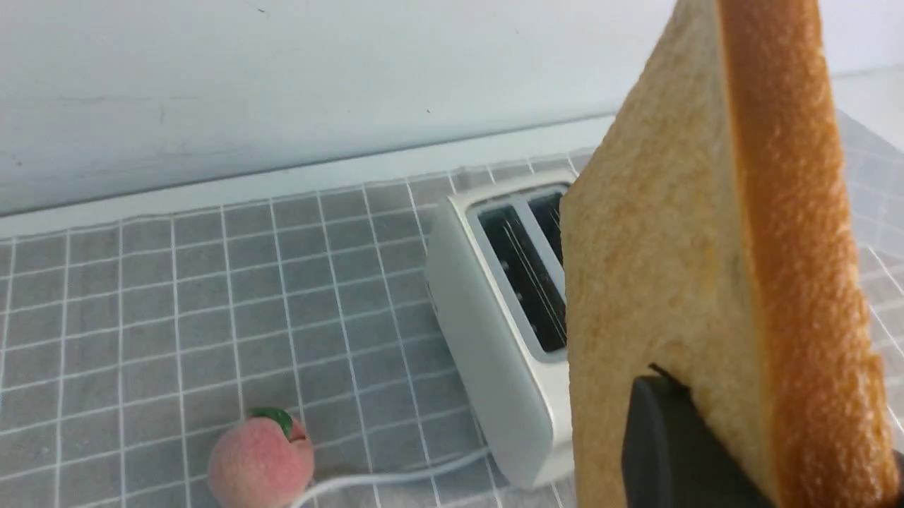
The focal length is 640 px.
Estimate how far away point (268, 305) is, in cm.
59.2
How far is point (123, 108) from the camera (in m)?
0.577
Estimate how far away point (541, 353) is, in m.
0.418
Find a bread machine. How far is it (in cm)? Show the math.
Position in the image: (486, 353)
Edge pixels: (498, 468), (500, 181)
Size in pixels = sqrt((500 - 498)^2 + (468 - 181)^2) = 287 px
True size: about 22.5 cm
Distance = focal length * true size / size in pixels = 640 * 22.5 / 287 = 50.2 cm
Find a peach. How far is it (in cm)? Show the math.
Position in the image: (261, 461)
Edge pixels: (210, 457), (313, 457)
Size in pixels = 313 - 210 = 103 px
True size: about 7.5 cm
Distance = focal length * true size / size in pixels = 640 * 7.5 / 103 = 46.6 cm
